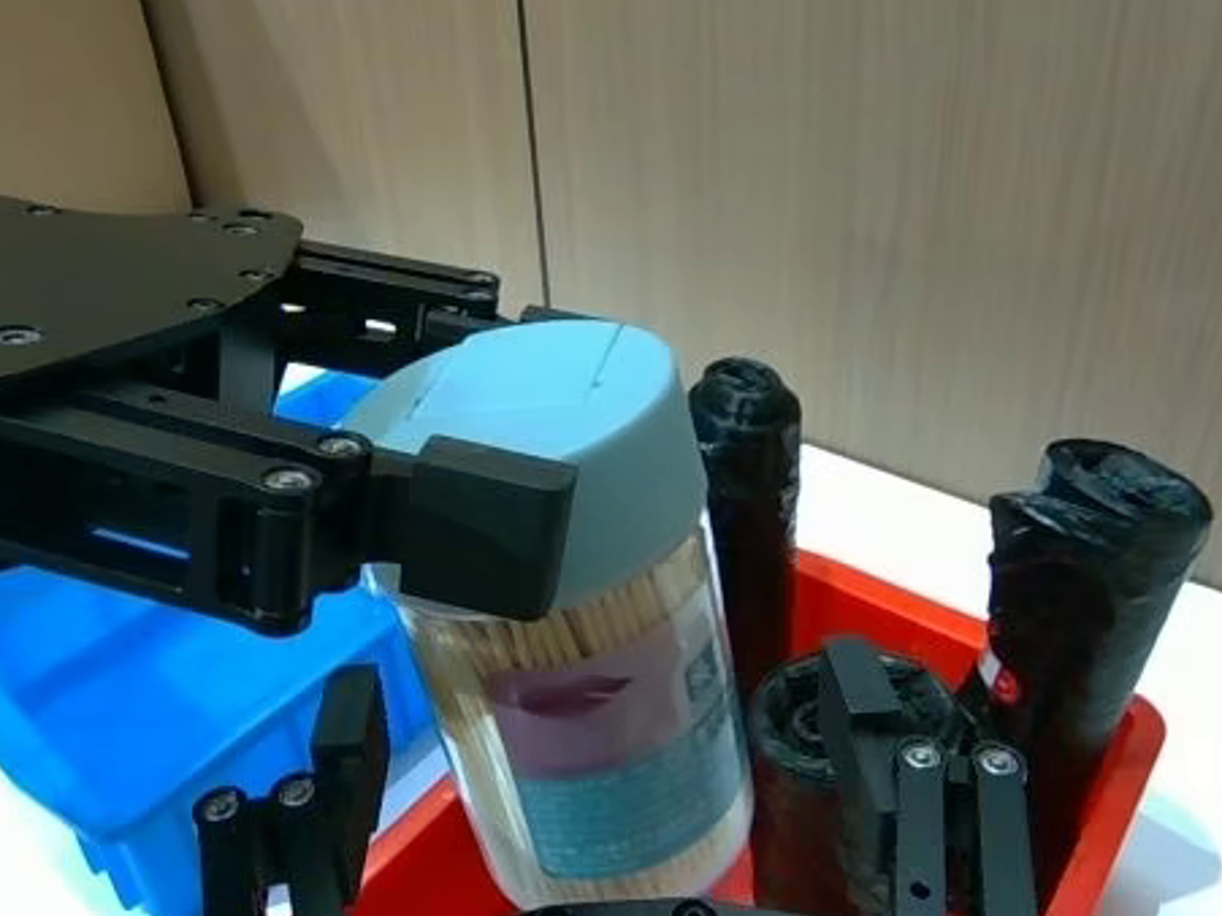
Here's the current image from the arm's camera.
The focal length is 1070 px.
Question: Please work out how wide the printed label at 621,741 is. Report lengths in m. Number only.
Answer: 0.033

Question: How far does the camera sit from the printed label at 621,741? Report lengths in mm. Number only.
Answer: 143

